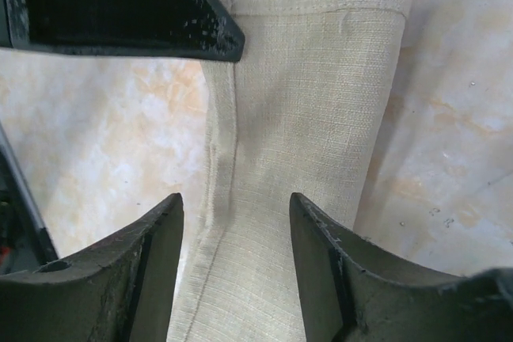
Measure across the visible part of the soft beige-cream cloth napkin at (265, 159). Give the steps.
True size: about 8.5 cm
Opposite edges: (207, 146), (362, 182)
Apparent size = sqrt((362 - 207)^2 + (182 - 146)^2) = 159 px
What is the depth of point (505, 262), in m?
0.138
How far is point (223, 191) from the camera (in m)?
0.190
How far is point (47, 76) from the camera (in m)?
0.362
